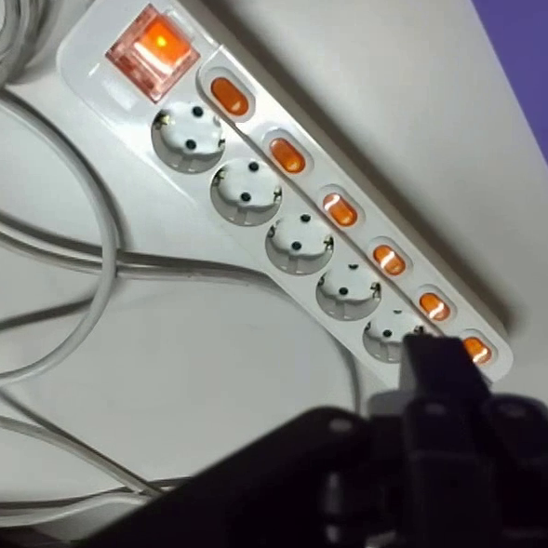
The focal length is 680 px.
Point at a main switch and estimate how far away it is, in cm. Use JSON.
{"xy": [153, 53], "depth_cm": 33.7}
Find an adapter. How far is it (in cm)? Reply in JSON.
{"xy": [300, 194], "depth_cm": 37.3}
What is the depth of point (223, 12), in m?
0.361
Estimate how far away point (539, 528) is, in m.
0.102
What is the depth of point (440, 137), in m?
0.392
